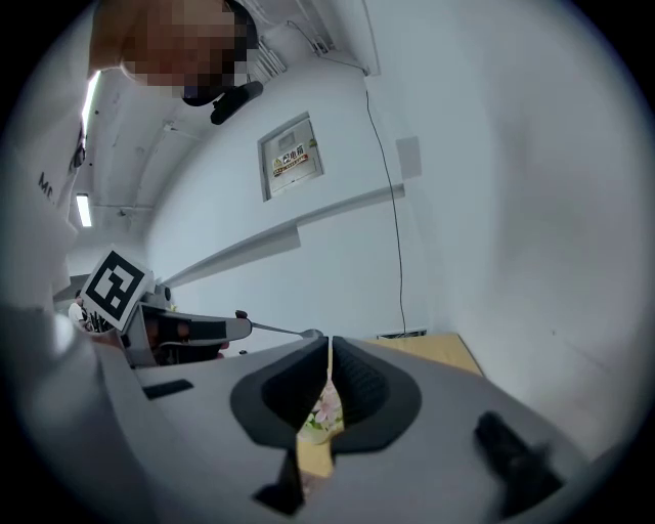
Q: For the spot at (453, 164) and the spot at (260, 167), whose distance to the camera is larger? Tell me briefly.
A: Looks like the spot at (260, 167).
Q: How far back from the lens is the spot at (358, 263)? Tell me briefly.
A: Depth: 858 mm.
Q: Determine whether the spot at (221, 143) is located at a distance greater than 930 mm from the camera. Answer yes or no.
A: Yes
Q: How far away does the spot at (190, 216) sit from the point where this was shot? Tell me briefly.
A: I'd say 1424 mm.
Q: What depth would a depth sensor at the camera report for the spot at (292, 226)? Tell me briefly.
A: It's roughly 1049 mm from the lens.
Q: Let me check the distance from the spot at (221, 143) to the spot at (280, 241). Tell me briefly.
A: Just about 1330 mm.
